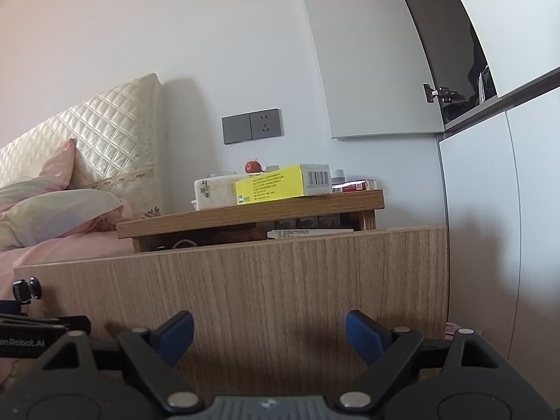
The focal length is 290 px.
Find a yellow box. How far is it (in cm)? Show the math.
Location: (299, 179)
Edge pixels: (281, 169), (284, 198)
Apparent size = sqrt((284 - 281)**2 + (198 - 169)**2) = 29 px
Actual size ~ 3.8 cm
Distance = focal length * actual size / apparent size = 290 * 3.8 / 29 = 38.0 cm
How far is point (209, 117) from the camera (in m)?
0.83
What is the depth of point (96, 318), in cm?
20.5
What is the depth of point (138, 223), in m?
0.42
